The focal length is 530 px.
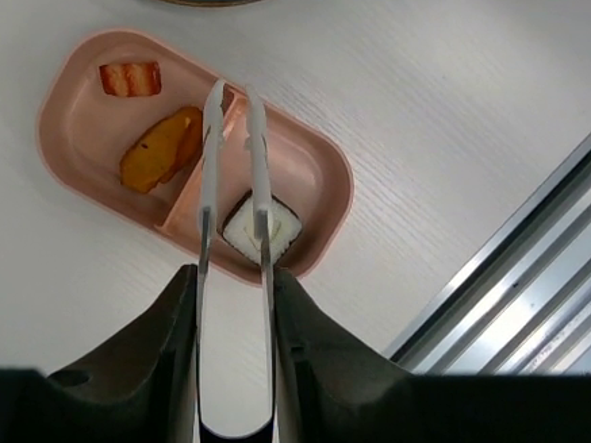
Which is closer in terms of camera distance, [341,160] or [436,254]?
[341,160]

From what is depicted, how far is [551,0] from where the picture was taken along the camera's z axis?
14.23 inches

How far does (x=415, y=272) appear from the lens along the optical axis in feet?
1.25

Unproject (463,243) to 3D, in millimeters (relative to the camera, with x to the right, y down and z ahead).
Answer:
(117, 16, 383)

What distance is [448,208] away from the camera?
14.84 inches

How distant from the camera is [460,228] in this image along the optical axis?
0.38m

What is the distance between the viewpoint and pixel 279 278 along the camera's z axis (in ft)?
0.44

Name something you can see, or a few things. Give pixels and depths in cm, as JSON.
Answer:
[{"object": "orange slice", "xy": [161, 149], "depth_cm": 32.2}, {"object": "cube", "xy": [284, 228], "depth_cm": 33.4}, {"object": "box", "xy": [58, 126], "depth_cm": 31.6}]

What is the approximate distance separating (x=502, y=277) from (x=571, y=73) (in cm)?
14.8

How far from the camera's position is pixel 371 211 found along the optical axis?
0.37 metres

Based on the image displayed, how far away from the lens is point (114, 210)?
30.4cm

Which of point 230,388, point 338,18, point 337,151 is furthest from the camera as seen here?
point 230,388

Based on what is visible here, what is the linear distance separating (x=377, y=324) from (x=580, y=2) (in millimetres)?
258

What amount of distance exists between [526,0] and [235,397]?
1.106ft

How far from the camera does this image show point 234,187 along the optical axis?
0.34 meters

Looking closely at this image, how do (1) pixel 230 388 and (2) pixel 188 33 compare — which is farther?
(1) pixel 230 388

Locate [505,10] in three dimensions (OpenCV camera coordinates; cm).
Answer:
(13.8, -14.0, 35.8)

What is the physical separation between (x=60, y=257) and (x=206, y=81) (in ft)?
0.50
